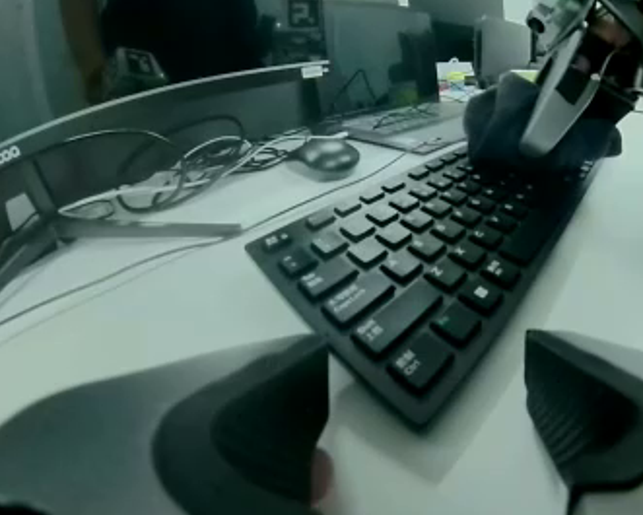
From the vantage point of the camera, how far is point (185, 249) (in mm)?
241

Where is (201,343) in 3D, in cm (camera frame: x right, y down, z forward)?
(-6.3, 4.5, 16.1)

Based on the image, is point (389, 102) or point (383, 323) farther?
point (389, 102)

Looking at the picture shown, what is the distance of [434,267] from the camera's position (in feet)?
0.427

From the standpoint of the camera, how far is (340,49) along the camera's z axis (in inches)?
17.07

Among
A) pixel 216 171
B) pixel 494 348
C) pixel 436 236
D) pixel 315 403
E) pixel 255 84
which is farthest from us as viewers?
pixel 216 171

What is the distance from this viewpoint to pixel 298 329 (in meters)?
0.156

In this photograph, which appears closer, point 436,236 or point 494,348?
point 494,348

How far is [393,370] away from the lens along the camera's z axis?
0.330 ft

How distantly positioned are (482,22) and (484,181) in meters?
0.824

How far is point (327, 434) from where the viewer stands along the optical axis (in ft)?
0.360

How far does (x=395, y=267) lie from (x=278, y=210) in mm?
156

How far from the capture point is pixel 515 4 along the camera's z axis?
1592mm

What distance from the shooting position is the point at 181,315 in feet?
0.593

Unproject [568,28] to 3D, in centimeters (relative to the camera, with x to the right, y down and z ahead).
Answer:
(16.4, -16.2, 11.5)

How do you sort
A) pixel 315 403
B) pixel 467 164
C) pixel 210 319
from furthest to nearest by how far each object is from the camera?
pixel 467 164
pixel 210 319
pixel 315 403

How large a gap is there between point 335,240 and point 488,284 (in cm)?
8.1

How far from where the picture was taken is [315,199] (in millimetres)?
271

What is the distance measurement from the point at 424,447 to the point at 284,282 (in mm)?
90

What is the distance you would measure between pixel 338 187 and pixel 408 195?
0.365 feet

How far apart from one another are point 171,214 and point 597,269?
14.39 inches

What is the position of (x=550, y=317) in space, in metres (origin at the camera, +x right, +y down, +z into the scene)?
(0.105, 0.035, 0.113)

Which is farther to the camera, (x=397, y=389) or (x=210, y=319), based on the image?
(x=210, y=319)
